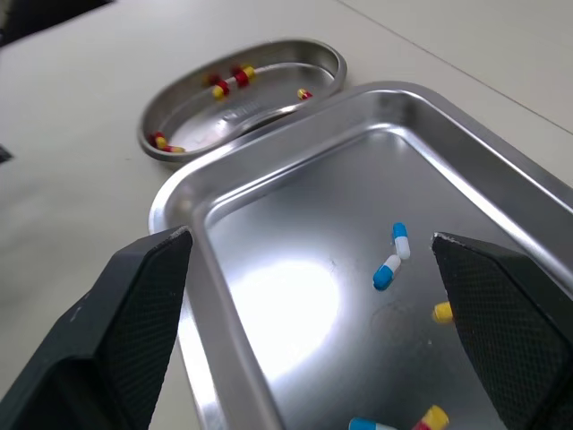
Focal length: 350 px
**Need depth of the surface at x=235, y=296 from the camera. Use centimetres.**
Around 20.9 centimetres.

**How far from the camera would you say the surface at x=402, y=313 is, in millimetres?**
The surface at x=402, y=313 sits about 187 millimetres away.

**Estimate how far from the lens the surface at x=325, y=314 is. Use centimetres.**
It's about 19.4 centimetres away.

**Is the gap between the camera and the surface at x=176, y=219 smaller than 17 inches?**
yes

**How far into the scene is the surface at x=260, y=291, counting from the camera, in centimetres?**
I'd estimate 20.8 centimetres.

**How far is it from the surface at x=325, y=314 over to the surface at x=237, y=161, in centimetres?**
My estimate is 12.1 centimetres.

